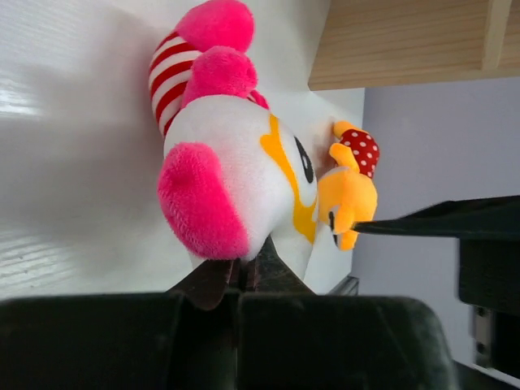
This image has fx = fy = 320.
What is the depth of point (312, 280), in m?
0.533
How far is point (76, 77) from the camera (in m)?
0.180
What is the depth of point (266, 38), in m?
0.340
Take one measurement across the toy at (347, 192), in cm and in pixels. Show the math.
Physical size ~ 20.0 cm
Opposite edges: (345, 249), (350, 124)
Size in the image = sqrt((350 - 345)**2 + (249 - 124)**2) = 125 px
